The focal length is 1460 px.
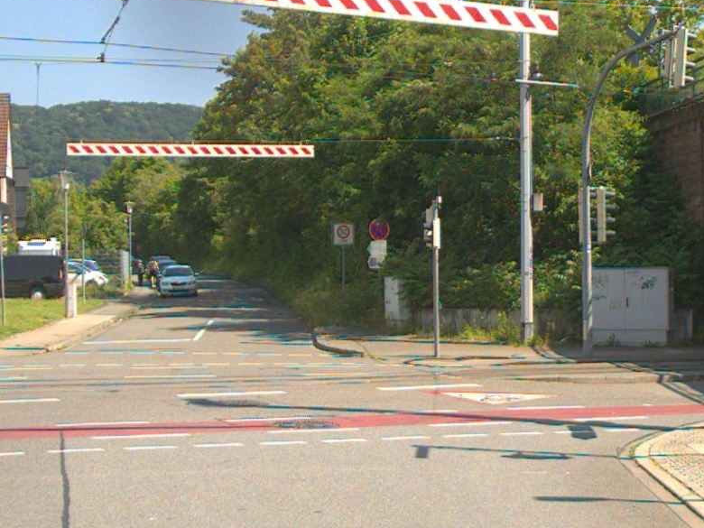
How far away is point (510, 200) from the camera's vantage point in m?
37.4

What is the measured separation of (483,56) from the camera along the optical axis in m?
36.0

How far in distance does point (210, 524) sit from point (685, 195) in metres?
29.4

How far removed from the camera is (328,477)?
12.2 m

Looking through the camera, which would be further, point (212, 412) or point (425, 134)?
point (425, 134)

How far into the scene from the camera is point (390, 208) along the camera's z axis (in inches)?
1622

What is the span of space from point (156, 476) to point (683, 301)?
23584mm

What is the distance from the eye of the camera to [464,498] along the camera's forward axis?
11196 millimetres

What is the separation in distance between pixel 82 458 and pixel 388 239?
2891 cm

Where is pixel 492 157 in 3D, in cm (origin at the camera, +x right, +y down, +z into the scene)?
(360, -261, 3738)

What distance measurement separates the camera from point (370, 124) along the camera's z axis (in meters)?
41.3

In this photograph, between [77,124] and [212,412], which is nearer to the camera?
[212,412]

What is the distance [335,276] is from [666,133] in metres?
16.3

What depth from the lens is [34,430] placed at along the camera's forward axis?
51.3ft

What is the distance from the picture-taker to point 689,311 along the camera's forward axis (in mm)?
33652

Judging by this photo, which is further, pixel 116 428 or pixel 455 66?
pixel 455 66

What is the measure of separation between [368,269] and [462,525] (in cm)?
3443

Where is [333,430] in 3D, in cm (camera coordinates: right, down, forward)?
(-20, 174, 1607)

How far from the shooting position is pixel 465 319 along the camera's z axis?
36275mm

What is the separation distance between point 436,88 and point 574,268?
5.84m

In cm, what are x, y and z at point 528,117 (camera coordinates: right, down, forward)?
(415, -329, 3416)

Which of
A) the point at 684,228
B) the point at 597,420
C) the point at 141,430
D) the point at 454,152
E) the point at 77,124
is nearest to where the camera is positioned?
the point at 141,430

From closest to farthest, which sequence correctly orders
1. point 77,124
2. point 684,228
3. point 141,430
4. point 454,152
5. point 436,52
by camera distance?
point 141,430, point 77,124, point 684,228, point 454,152, point 436,52
